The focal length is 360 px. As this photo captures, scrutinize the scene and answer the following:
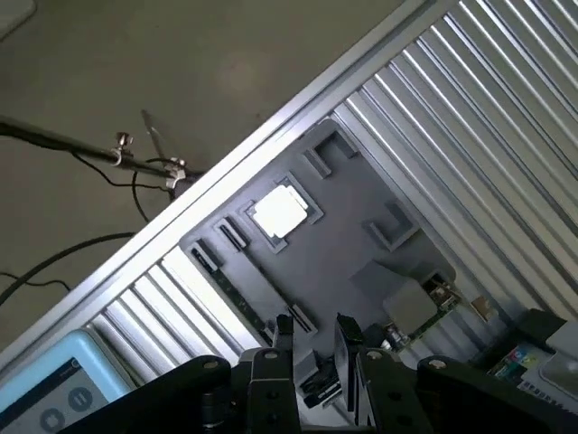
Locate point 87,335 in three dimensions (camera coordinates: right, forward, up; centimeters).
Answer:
(-19.3, 33.8, -11.0)

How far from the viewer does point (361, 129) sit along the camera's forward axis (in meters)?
0.376

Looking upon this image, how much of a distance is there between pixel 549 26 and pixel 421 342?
363 mm

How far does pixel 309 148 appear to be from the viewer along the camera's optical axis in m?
0.332

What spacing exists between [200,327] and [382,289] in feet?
0.673

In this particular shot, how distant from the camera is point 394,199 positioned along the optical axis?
0.348 m

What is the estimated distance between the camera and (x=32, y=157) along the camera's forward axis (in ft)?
3.924

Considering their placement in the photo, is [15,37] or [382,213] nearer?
[382,213]

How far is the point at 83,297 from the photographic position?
1.218 ft

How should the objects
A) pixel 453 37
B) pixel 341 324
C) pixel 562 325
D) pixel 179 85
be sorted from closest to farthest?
pixel 341 324
pixel 562 325
pixel 453 37
pixel 179 85

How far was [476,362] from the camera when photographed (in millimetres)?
370

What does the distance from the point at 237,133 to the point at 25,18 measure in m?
0.843

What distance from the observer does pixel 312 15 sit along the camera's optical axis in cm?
122.0

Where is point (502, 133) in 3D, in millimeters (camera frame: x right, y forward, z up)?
(229, 377, 94)

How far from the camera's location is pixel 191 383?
3.56 inches

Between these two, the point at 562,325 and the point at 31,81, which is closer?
the point at 562,325

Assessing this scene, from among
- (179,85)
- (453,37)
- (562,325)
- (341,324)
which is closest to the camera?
(341,324)

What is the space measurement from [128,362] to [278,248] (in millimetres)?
202

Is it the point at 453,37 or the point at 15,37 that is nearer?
the point at 453,37

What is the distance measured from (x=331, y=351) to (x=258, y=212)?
0.162m

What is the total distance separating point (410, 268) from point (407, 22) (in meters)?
0.265

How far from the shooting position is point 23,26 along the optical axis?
122.6 cm

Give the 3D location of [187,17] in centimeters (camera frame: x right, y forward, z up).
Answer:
(-35.1, 122.3, 70.6)
